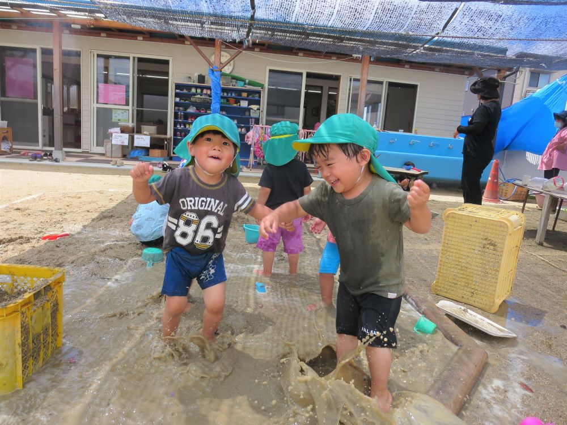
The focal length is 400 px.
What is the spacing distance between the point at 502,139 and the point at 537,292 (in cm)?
1016

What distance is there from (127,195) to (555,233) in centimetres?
716

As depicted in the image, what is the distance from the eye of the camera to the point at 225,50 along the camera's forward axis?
40.4 feet

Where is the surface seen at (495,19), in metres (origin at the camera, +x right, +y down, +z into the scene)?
(2.88, -2.62, 5.48)

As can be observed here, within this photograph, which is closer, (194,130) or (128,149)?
(194,130)

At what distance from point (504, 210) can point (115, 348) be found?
3355 millimetres

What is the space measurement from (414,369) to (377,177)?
45.7 inches

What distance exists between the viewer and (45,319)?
6.75 ft

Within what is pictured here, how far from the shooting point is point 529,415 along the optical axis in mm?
2027

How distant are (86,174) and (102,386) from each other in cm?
803

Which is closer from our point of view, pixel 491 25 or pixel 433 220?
pixel 491 25

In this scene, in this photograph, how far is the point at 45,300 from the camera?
2029 mm

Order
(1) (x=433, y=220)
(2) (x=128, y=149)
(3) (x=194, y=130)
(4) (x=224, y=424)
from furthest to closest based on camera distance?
(2) (x=128, y=149)
(1) (x=433, y=220)
(3) (x=194, y=130)
(4) (x=224, y=424)

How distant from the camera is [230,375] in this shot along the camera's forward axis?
85.0 inches

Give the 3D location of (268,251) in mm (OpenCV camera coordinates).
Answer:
(-138, 362, 3707)

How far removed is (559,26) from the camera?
17.8ft

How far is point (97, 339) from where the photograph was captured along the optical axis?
95.6 inches

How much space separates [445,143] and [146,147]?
8.82 m

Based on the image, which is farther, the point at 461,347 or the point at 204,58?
the point at 204,58

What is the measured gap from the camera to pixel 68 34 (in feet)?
39.3

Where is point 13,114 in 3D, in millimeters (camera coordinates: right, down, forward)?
(-8528, -3112, 12773)

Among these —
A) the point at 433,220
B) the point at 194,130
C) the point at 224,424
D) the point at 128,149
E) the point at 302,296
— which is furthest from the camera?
the point at 128,149

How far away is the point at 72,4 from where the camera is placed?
7758 mm
